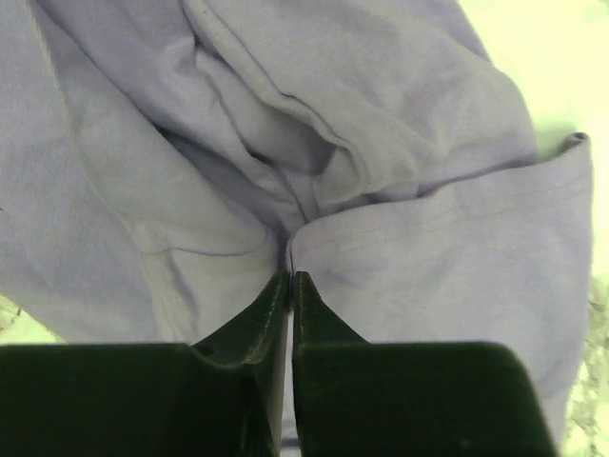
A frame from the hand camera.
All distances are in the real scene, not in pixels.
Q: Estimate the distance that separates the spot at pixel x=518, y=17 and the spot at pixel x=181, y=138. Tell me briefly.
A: Around 15.1 cm.
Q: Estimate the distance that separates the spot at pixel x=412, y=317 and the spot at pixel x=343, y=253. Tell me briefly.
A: Around 5.0 cm.
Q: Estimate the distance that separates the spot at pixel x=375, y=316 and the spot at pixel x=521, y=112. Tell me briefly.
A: Around 11.0 cm.
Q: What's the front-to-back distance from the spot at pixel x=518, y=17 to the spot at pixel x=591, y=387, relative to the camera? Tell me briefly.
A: Roughly 8.1 cm farther from the camera.
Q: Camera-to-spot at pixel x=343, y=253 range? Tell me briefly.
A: Its depth is about 17.3 cm.
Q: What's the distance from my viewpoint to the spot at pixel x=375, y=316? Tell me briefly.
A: 18.4 cm from the camera.
